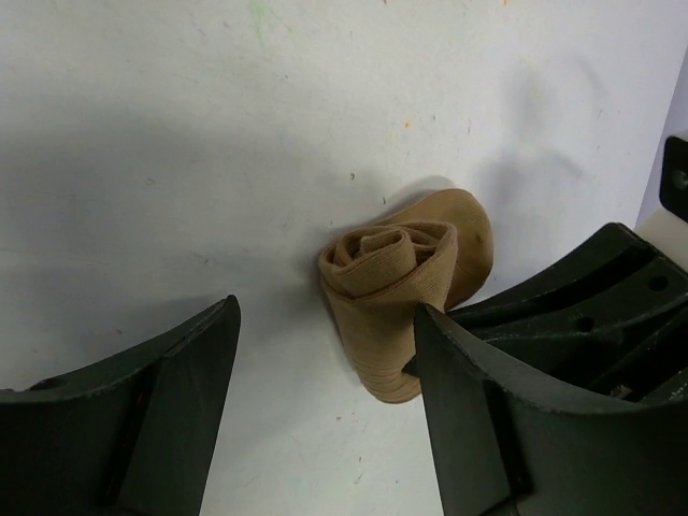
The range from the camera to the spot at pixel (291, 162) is 0.164 m.
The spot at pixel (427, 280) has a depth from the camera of 0.163 m.
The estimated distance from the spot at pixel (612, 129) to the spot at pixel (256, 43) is 0.425 m.
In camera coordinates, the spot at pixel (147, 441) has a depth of 0.081 m.
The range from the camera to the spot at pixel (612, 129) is 0.429 m.
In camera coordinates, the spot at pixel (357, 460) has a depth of 0.247 m.
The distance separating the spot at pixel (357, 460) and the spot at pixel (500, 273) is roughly 0.172 m.
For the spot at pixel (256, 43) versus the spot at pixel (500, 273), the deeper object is the spot at pixel (500, 273).
